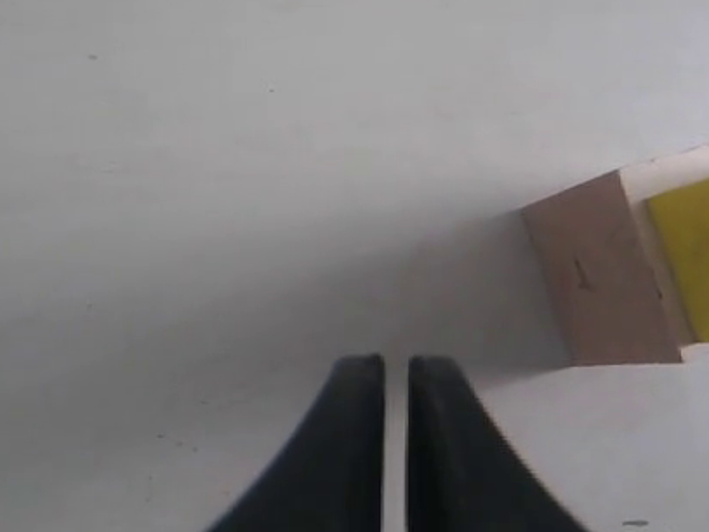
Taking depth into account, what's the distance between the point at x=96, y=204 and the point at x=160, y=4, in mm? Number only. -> 95
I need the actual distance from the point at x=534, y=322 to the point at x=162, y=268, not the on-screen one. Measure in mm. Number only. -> 173
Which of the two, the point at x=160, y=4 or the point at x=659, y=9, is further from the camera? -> point at x=659, y=9
